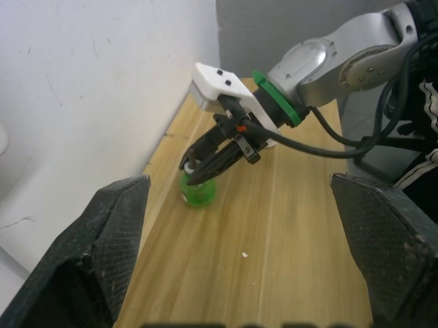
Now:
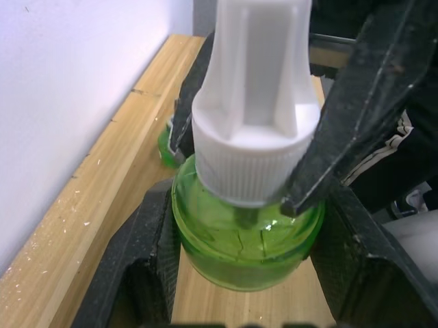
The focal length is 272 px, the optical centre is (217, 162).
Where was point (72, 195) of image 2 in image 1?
hidden
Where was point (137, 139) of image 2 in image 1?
[168, 178]
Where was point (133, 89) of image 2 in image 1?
[165, 133]
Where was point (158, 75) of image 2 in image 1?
[187, 118]
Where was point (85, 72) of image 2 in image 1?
[124, 128]
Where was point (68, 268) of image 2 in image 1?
hidden
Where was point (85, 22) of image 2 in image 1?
[123, 90]
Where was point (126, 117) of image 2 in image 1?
[160, 159]
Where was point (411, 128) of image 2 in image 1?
out of view
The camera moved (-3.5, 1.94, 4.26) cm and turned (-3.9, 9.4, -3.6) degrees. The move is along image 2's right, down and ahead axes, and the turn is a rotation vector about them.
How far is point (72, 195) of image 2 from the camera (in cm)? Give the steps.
Match in image 1: hidden, so can't triangulate
Depth by eye ~ 27.1 cm
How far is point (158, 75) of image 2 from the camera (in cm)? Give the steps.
Match in image 1: (187, 118)
Lens distortion: small
Corrected for the turn = (187, 118) rotated by (3.9, -9.4, 3.6) degrees = (143, 94)
Disparity in y = 94 - 75 = 19 px
Pixels from centre = 94 - 162 = -68 px
Depth = (focal length * move down - pixels from centre * move ahead) / disparity = (272 * 1.94 - (-68) * 4.26) / 19 = (527.68 - (-289.68)) / 19 = 817.36 / 19 = 43.0 cm
